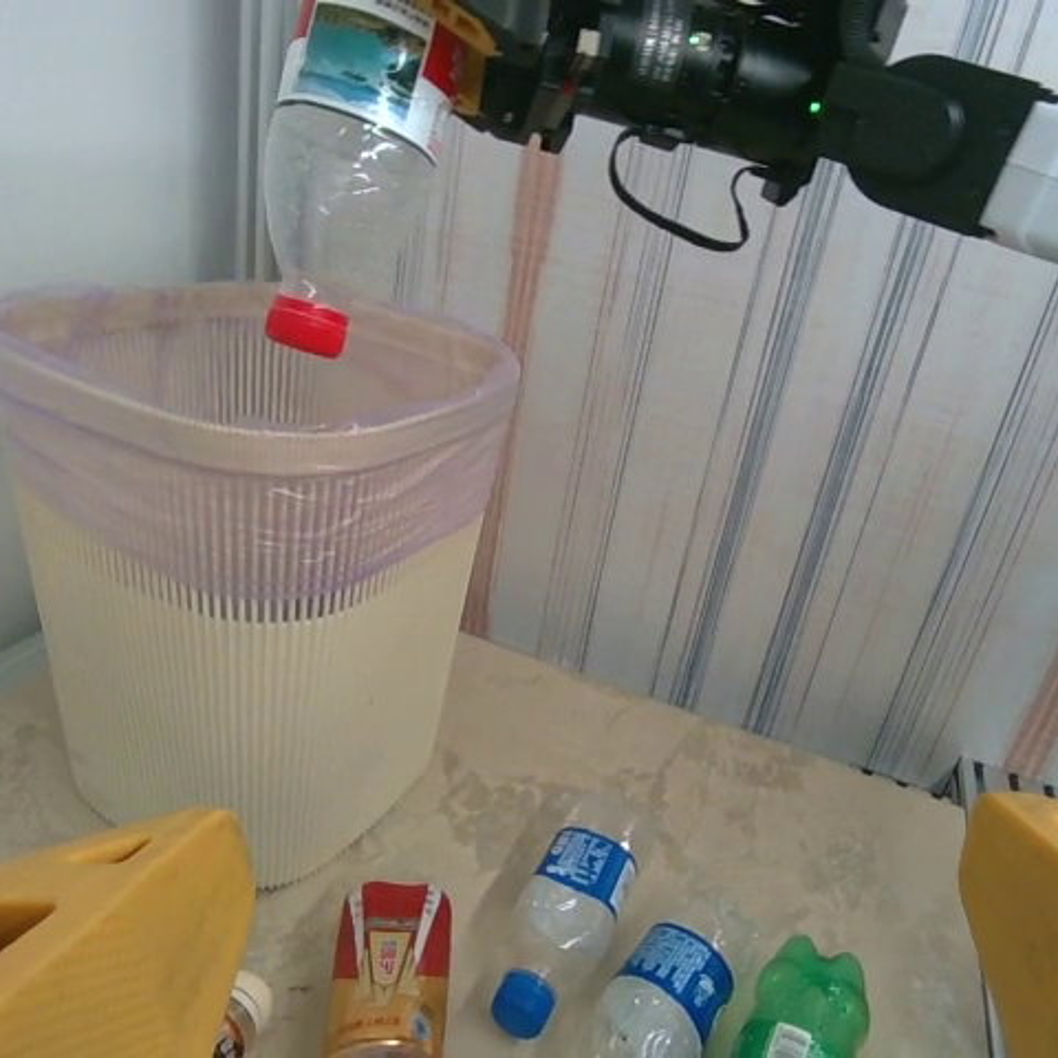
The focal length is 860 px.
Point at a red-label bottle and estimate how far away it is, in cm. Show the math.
Position in the image: (347, 195)
Opposite edges: (267, 151), (426, 196)
Apparent size = √((426 − 267)² + (196 − 151)²) = 165 px
True size ≈ 6.3 cm
Depth = focal length × true size ÷ apparent size = 860 × 6.3 ÷ 165 = 32.8 cm
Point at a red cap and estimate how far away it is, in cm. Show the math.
Position in the image: (307, 327)
Opposite edges: (269, 313), (346, 339)
Apparent size = √((346 − 269)² + (339 − 313)²) = 81 px
True size ≈ 3.2 cm
Depth = focal length × true size ÷ apparent size = 860 × 3.2 ÷ 81 = 34.0 cm
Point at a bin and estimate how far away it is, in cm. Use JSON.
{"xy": [225, 664], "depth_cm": 42.7}
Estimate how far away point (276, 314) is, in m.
0.345
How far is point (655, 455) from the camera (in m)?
0.756
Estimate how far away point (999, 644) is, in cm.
71.8
